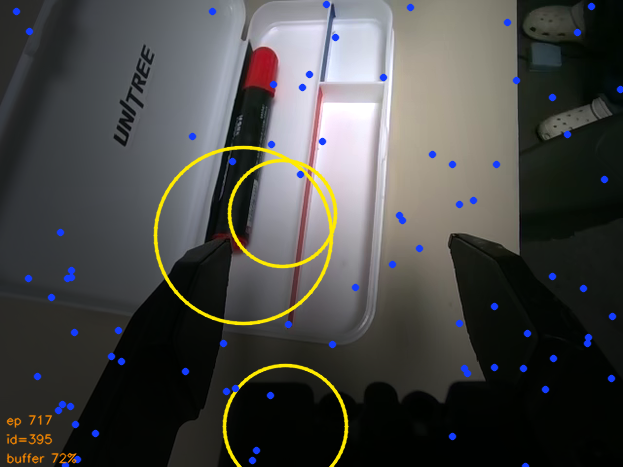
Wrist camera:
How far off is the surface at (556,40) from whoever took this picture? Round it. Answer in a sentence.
I'd estimate 99 centimetres.

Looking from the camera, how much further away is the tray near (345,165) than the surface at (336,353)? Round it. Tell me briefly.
Around 3 centimetres deeper.

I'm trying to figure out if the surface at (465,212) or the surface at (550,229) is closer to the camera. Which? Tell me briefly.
The surface at (465,212), by the look of it.

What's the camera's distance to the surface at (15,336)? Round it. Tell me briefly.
Looks like 19 centimetres.

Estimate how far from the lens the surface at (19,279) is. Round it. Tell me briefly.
About 13 centimetres from the camera.

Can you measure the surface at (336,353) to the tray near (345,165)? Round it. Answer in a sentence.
My estimate is 10 centimetres.

